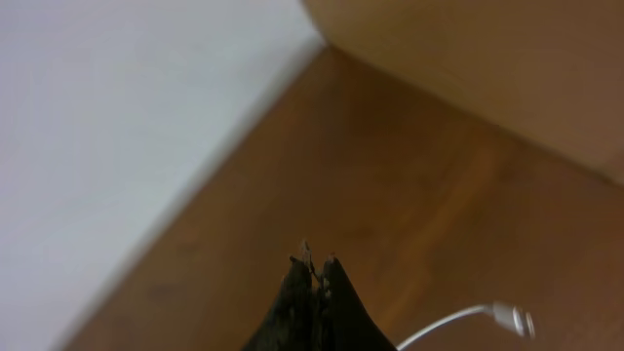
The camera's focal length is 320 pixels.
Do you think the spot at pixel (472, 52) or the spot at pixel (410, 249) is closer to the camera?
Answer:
spot at pixel (472, 52)
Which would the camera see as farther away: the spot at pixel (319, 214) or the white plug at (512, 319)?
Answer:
spot at pixel (319, 214)
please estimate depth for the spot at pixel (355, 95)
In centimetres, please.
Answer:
44.4
